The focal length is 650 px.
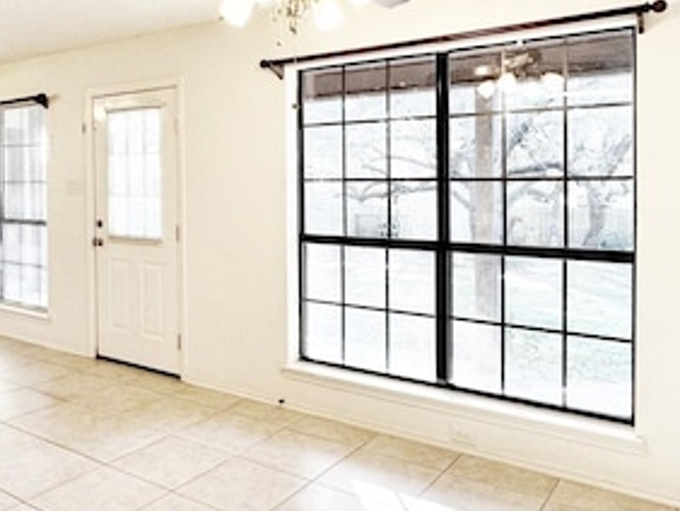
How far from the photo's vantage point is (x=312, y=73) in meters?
3.91

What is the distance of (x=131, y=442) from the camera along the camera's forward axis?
353 centimetres

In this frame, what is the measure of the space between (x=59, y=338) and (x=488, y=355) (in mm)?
3508

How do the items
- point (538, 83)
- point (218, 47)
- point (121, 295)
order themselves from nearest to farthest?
point (538, 83), point (218, 47), point (121, 295)

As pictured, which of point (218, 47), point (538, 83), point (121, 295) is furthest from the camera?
point (121, 295)

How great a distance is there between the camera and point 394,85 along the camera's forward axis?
367 centimetres

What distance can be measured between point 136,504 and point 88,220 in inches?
108

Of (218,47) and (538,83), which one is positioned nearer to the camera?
(538,83)

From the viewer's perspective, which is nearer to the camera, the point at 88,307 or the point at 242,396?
the point at 242,396

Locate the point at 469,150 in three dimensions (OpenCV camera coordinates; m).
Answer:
(0.65, -0.57, 3.51)

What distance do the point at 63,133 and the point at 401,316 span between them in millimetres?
3171

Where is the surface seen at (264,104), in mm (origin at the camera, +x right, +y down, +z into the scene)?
(-486, -944, 3940)

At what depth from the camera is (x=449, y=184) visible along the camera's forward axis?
11.7 feet

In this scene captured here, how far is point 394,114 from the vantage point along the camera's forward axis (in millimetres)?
3687

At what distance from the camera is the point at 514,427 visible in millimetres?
3426

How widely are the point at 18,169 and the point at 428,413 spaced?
4.29m

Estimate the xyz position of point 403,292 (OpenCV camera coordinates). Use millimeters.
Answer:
(330, 190, 3800)

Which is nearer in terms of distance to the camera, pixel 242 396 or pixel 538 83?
pixel 538 83

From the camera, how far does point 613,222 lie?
324cm

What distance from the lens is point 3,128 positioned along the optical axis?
18.7 feet

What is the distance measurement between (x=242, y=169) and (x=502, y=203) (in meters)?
1.59

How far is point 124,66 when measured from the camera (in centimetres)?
458

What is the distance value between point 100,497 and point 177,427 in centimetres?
84
